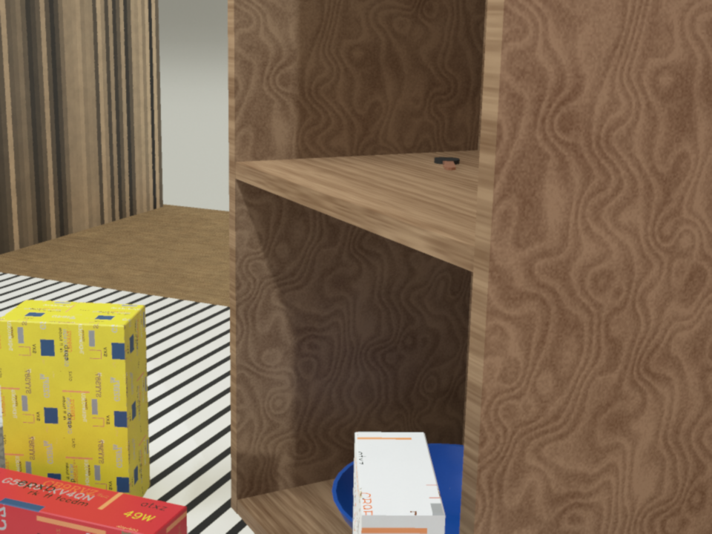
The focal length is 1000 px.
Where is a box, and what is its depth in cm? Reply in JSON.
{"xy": [76, 393], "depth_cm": 76.3}
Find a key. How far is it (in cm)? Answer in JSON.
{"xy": [447, 162], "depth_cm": 73.3}
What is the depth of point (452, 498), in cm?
78.6
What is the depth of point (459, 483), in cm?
79.3
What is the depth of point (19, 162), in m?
4.530
